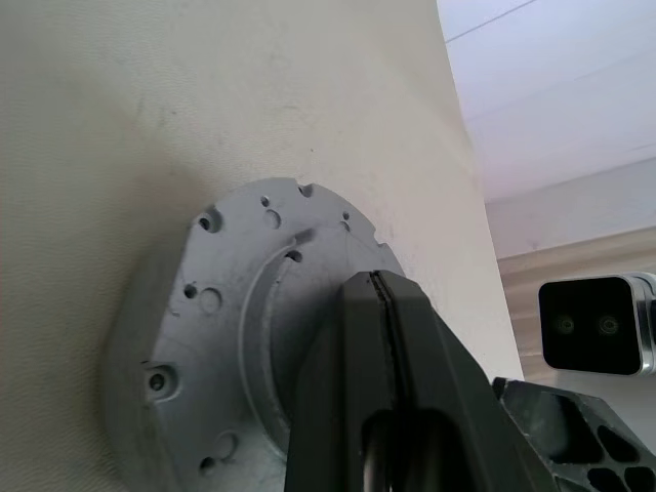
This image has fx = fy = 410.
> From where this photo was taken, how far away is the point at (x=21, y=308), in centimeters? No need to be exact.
It's 7 centimeters away.
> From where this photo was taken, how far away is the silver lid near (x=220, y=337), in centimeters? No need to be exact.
It's 8 centimeters away.
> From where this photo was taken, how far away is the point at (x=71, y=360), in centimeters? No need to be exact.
It's 8 centimeters away.
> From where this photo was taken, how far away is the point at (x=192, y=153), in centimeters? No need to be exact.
It's 12 centimeters away.
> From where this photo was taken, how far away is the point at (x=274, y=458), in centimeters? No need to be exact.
It's 8 centimeters away.
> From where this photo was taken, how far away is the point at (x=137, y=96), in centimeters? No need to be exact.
It's 10 centimeters away.
